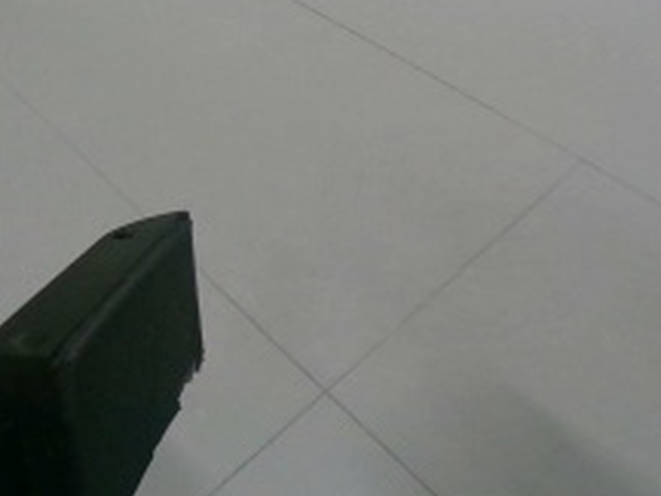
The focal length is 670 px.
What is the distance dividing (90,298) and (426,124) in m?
0.13

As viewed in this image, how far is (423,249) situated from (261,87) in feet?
0.26

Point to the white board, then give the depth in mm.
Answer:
[362, 356], 145 mm

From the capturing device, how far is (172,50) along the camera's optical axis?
222 mm

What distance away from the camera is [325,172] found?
0.591 ft

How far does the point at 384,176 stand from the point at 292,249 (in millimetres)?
33

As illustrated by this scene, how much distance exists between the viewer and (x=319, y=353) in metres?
0.15

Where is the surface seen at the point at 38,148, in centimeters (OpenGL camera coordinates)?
(-8.3, 2.9, -19.8)

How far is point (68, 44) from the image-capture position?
230mm

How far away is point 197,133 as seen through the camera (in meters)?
0.20

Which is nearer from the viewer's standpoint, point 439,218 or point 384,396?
point 384,396

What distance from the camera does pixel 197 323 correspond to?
0.10 m

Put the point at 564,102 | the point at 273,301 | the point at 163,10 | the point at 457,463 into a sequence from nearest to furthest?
the point at 457,463, the point at 273,301, the point at 564,102, the point at 163,10

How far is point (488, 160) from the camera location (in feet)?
0.58

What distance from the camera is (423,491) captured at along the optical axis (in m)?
0.12

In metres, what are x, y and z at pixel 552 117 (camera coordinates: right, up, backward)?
(0.064, 0.038, -0.185)

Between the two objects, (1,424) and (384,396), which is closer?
(1,424)

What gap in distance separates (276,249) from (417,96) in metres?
0.07
